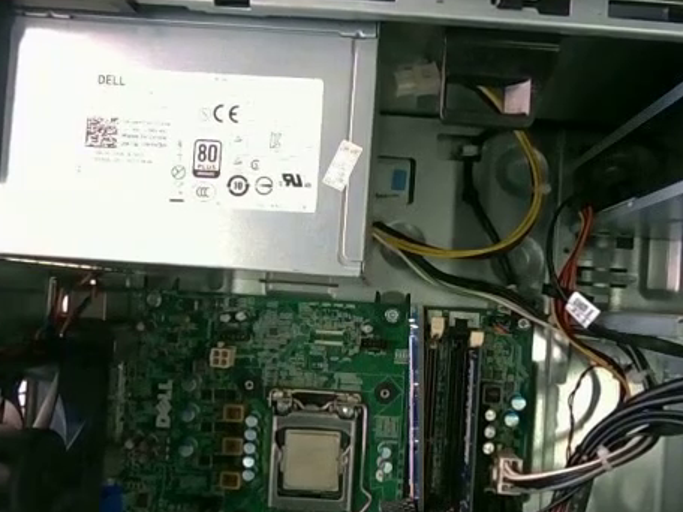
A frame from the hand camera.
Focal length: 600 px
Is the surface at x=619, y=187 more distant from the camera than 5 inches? yep
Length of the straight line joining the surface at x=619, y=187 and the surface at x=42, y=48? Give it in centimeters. 23.1
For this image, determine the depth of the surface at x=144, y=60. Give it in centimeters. 19.6
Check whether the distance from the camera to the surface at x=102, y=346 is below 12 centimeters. nope
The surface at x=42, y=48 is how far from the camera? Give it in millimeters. 199
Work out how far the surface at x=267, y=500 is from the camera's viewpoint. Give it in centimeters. 31.8
